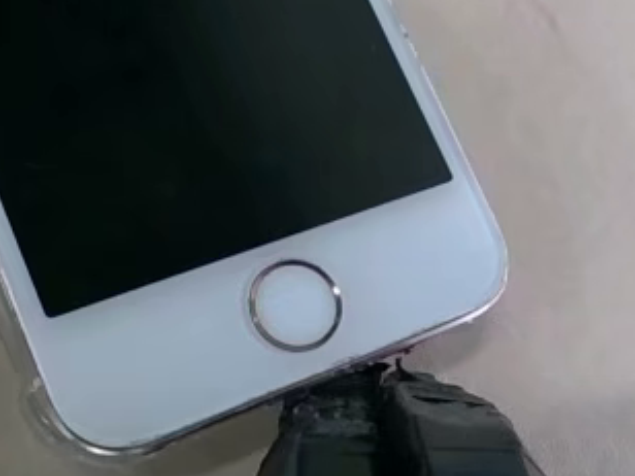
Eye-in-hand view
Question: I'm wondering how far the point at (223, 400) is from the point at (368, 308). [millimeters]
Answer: Approximately 21 millimeters.

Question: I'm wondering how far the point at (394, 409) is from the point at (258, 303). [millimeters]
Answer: Approximately 22 millimeters.

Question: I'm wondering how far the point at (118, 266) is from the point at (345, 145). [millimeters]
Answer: Approximately 33 millimeters.

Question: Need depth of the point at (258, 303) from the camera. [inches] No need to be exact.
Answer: It's roughly 4 inches from the lens.

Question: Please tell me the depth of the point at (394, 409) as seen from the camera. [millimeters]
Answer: Estimated at 78 millimeters.

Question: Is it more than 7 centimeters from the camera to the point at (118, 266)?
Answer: Yes.

